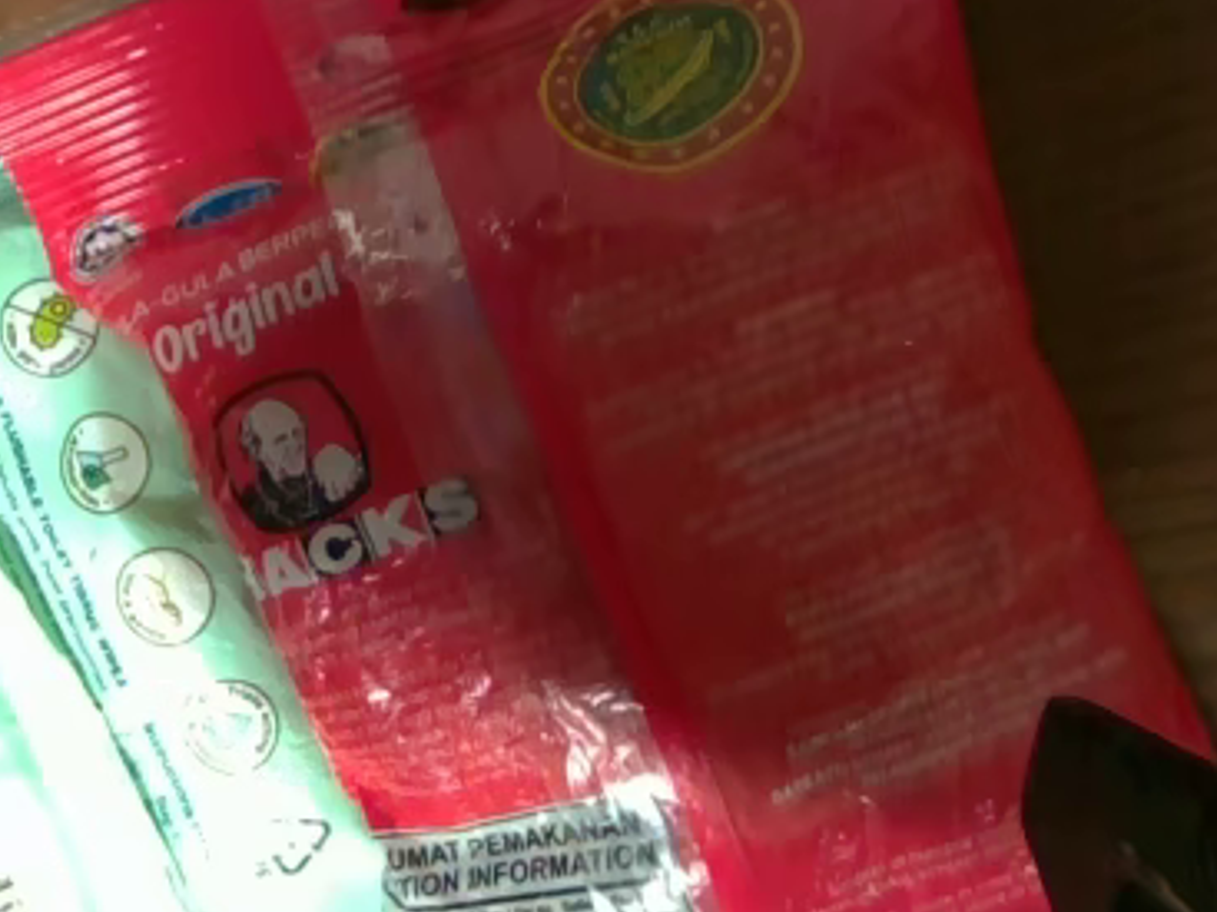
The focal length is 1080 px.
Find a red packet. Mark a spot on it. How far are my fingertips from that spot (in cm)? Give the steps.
Where the fingertips would meet: pixel (455, 818), depth ≈ 9.5 cm
Red packet: pixel (502, 167), depth ≈ 11.8 cm
Ahead = object depth - fingertip depth = 11.8 - 9.5 = 2.3 cm
Right of the fingertips ≈ 0.5 cm
Down from the fingertips ≈ -6.3 cm
Distance = √(ahead² + right² + down²) = √(2.3² + 0.5² + (-6.3)²) = 6.7 cm
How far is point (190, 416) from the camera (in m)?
0.13
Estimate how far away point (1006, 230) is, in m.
0.12
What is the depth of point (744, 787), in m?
0.12
